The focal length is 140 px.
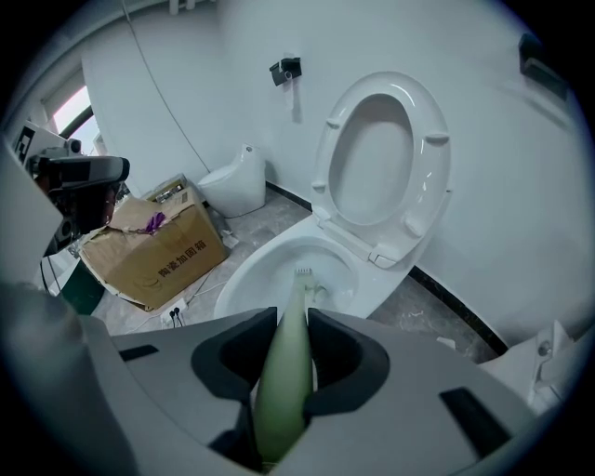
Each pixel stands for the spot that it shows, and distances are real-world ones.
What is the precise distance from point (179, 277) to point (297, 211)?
1.08 metres

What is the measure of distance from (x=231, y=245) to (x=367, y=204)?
3.358 feet

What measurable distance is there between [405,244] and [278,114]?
1.22m

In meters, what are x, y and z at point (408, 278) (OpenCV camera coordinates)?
(0.670, 0.226, 0.683)

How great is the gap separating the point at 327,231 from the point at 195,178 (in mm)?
1776

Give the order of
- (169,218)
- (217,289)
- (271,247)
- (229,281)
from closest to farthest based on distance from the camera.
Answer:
1. (229,281)
2. (271,247)
3. (169,218)
4. (217,289)

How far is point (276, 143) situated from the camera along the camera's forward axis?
3.680 feet

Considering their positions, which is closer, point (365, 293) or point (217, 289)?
point (365, 293)

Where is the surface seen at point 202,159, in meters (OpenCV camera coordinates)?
(-1.097, -0.955, 1.348)

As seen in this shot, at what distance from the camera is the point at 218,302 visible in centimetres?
33.5

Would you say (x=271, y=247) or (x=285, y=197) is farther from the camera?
(x=285, y=197)

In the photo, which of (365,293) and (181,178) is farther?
(181,178)

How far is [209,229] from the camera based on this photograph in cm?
80.0

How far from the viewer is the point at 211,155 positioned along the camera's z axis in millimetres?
1387

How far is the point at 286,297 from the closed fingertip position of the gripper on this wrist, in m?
0.45

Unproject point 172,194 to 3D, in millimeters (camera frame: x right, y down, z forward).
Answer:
(-1047, -388, 943)

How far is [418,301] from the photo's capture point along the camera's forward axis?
582 millimetres

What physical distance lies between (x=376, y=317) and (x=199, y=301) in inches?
40.60

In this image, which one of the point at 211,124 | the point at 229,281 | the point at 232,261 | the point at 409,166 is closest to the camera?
the point at 409,166

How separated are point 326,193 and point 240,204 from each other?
1101 mm

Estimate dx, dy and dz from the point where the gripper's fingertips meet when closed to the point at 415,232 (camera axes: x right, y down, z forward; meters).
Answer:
(0.259, -0.068, 0.136)

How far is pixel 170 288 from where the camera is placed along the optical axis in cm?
74.8

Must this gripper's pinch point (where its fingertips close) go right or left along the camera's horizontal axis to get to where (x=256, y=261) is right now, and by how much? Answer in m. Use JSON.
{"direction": "left", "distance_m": 0.115}

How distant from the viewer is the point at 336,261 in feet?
1.67

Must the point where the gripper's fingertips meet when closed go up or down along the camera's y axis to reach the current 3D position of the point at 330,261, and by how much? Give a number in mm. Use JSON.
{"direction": "down", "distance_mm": 30}

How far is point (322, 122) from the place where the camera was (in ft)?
2.16

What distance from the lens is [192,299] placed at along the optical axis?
0.77m
